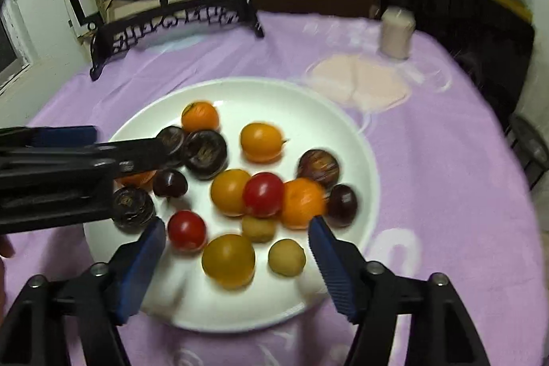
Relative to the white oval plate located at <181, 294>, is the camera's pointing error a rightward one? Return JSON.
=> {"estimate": "yes"}
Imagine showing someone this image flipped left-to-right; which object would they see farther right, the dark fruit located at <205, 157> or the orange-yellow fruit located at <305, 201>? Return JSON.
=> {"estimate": "the dark fruit"}
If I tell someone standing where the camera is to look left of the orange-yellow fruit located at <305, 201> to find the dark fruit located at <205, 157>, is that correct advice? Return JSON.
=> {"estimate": "yes"}
